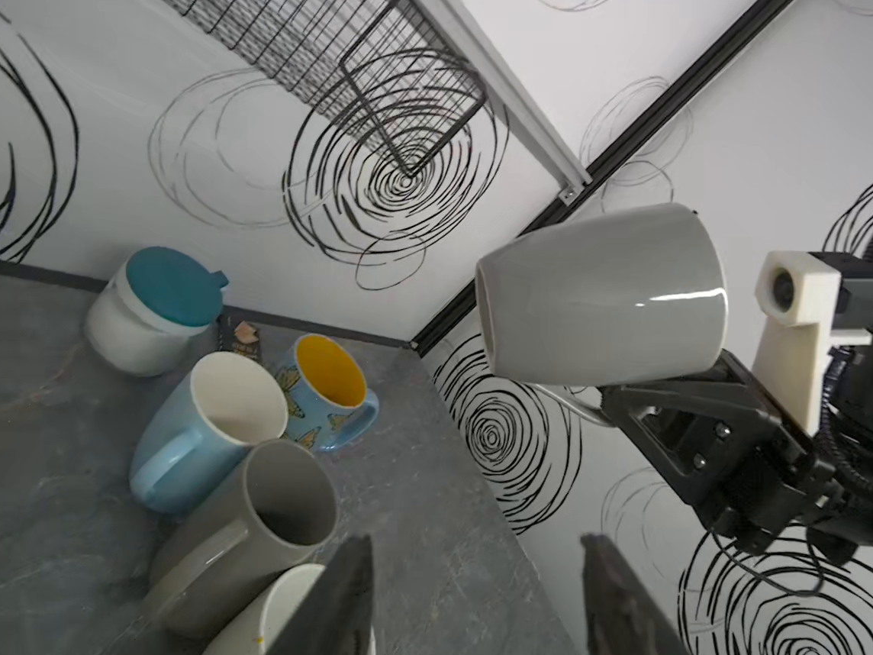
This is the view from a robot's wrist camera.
**Starting from the middle of the photo, should the arm slide right or left to avoid the pale grey mug at (x=236, y=531)?**
Right

**After turning this image 90 degrees to the left, is the light blue mug at (x=221, y=411) in the top or bottom half?**
Bottom

**From the camera's view, which side of the gripper is the light blue mug at (x=221, y=411) not on, left or right?**
Right

